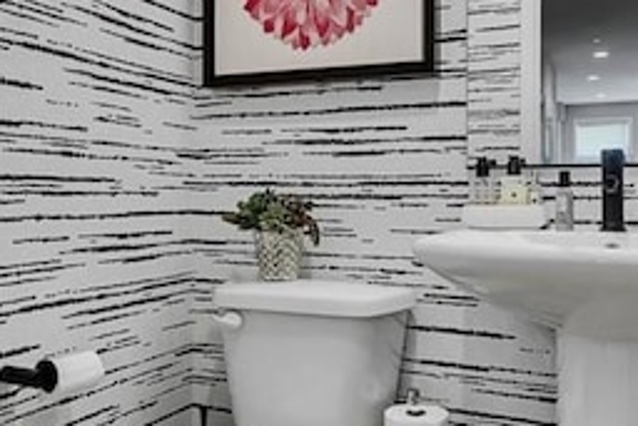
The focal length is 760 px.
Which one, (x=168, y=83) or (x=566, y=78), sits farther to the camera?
(x=168, y=83)

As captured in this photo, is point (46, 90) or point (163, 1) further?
point (163, 1)

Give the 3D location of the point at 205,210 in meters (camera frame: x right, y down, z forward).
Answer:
(-0.30, -0.01, 2.02)

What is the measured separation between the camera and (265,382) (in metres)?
1.70

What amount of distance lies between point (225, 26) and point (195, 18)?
0.11 metres

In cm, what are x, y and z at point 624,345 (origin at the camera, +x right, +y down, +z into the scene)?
(53, 23, 131)

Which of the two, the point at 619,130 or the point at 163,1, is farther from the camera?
the point at 163,1

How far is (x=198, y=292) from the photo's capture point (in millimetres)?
2034

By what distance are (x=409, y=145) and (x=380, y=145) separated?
0.25 feet

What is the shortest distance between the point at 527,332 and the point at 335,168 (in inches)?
23.5

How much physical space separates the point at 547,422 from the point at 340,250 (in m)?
0.62

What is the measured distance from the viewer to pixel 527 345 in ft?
5.57

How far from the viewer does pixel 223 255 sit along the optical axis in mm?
2001

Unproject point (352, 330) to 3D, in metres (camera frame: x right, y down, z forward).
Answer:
(0.07, 0.25, 1.65)

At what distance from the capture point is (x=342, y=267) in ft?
6.12

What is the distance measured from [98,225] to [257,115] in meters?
0.50

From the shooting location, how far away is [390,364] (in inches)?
68.2

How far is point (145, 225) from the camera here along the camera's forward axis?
188cm

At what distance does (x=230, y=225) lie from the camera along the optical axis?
6.48 feet

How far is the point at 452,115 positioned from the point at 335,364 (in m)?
0.63

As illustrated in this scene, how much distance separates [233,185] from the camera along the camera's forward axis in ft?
6.50
